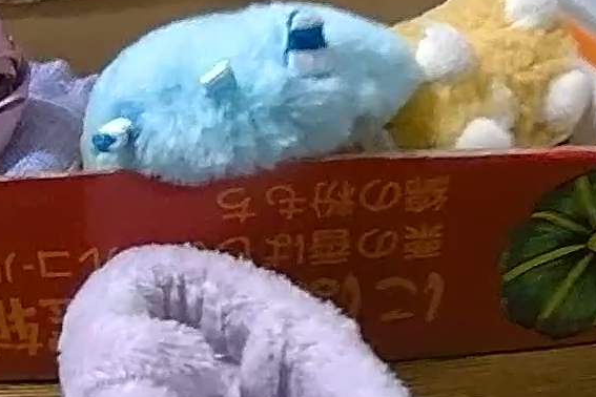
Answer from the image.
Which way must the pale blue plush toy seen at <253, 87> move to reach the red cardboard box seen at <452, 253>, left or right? right
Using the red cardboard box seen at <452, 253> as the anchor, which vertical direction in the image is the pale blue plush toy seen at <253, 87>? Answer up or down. up
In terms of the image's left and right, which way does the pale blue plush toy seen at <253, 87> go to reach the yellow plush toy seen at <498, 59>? right
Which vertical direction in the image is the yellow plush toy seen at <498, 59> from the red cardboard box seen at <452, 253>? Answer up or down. up
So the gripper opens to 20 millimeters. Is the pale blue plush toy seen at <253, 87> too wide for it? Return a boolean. True
